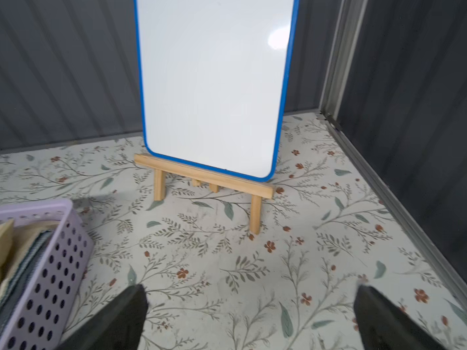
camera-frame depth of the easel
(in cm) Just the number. 29.5
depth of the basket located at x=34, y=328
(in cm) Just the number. 22.8
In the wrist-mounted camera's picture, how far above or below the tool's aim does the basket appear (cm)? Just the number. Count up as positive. -14.8
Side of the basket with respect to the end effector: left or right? left
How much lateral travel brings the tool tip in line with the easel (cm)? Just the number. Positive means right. +0.7
